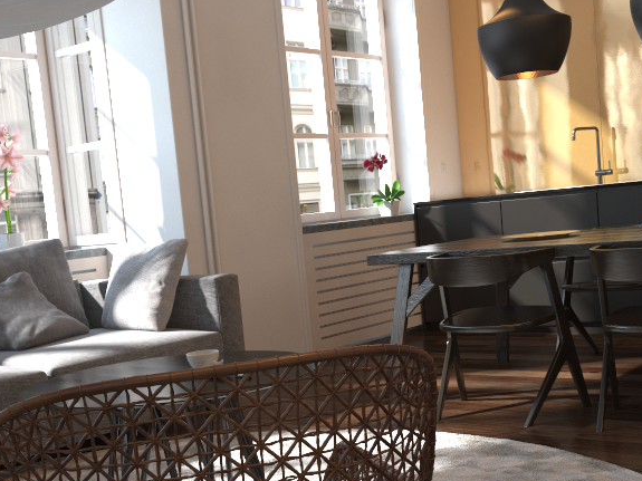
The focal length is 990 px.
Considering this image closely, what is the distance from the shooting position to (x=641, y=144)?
255 inches

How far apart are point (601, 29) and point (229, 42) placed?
103 inches

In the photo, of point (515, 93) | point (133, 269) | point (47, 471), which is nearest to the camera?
point (47, 471)

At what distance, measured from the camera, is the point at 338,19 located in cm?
5349

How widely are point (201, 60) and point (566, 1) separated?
2.76 m

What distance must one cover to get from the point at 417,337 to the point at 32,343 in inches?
121

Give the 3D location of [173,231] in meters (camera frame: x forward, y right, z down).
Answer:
(5.11, -0.76, -0.04)

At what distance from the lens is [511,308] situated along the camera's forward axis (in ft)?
13.8

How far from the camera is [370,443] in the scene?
12.1 ft

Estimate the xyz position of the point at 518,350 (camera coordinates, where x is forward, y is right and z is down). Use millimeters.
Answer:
(5621, 1120, 630)

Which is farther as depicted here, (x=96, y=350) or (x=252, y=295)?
(x=252, y=295)

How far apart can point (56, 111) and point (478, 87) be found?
3057 mm

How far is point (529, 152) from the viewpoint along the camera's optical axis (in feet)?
22.8

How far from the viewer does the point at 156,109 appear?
5103mm

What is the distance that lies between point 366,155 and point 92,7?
51273 millimetres

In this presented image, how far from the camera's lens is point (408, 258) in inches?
171

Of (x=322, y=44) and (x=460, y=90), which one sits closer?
(x=322, y=44)

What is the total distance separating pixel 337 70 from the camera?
53096 millimetres

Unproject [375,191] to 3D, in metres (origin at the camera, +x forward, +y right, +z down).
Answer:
(53.83, 2.93, -2.61)

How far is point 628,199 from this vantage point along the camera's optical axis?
584cm

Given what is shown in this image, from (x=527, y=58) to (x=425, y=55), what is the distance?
8.68 ft

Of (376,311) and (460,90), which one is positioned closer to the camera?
(376,311)

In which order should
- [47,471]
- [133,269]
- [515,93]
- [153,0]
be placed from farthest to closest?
[515,93] → [153,0] → [133,269] → [47,471]
